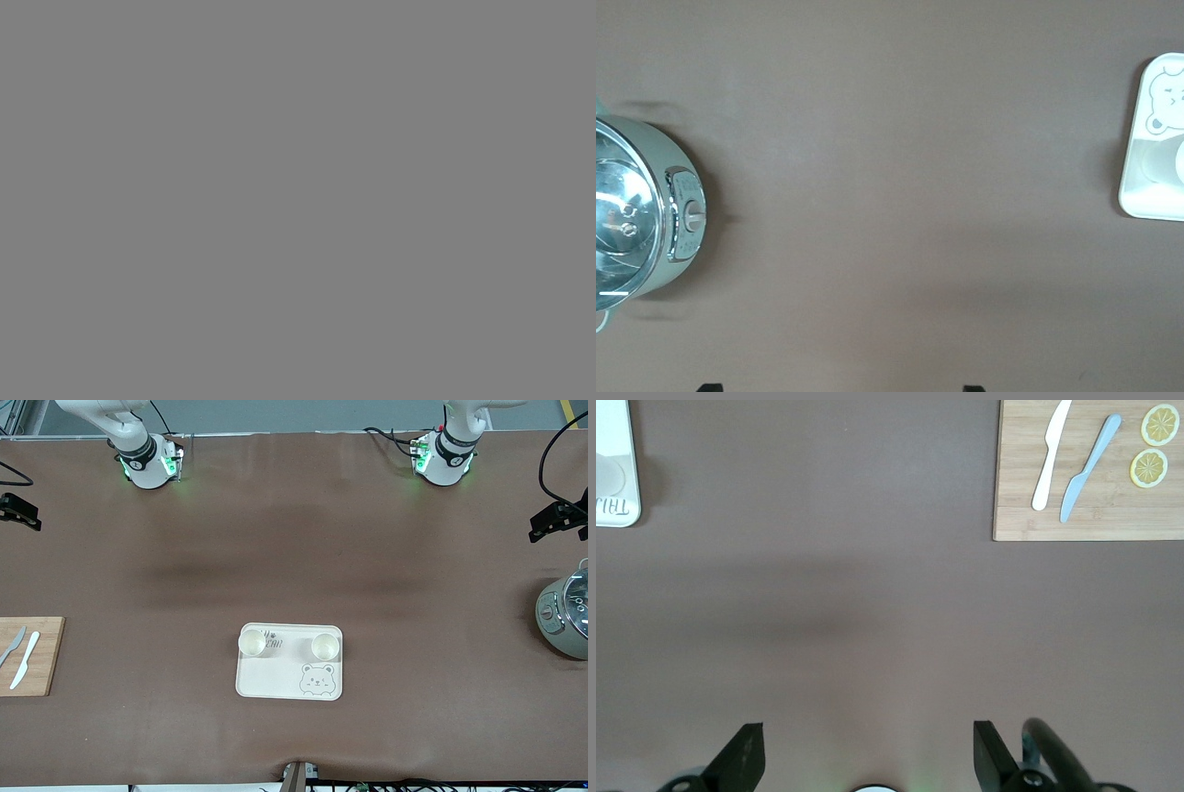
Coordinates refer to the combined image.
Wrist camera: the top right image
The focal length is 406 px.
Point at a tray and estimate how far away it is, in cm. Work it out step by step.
Location: (1144, 194)
Edge pixels: (1158, 57), (1158, 219)
Size in pixels = 219 - 57 = 162 px
True size ≈ 22.1 cm
Depth = focal length * true size / size in pixels = 406 * 22.1 / 162 = 55.4 cm
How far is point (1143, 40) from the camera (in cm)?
54.4
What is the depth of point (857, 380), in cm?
64.4
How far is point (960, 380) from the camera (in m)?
0.640
